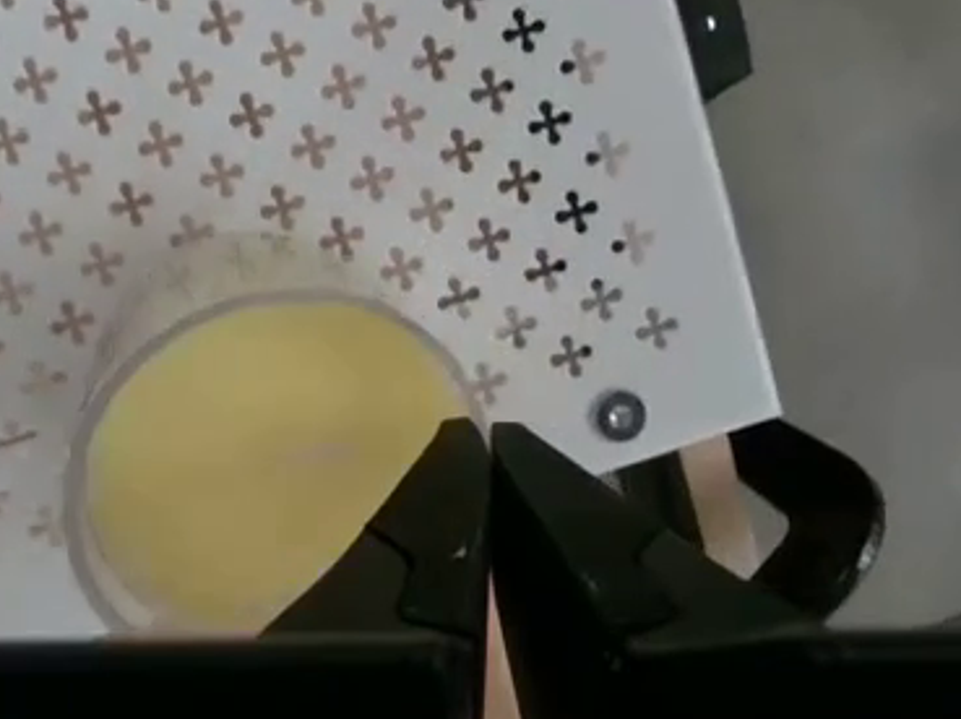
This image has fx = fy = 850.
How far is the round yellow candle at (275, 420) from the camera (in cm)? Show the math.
Real size ≈ 5.2 cm
Endpoints: (126, 588), (374, 310)
Size in the image = sqrt((374 - 126)^2 + (588 - 310)^2) = 373 px
Distance = focal length * real size / size in the image = 850 * 5.2 / 373 = 11.8 cm
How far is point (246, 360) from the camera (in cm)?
11.7
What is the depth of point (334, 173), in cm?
13.8
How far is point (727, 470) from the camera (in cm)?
30.1
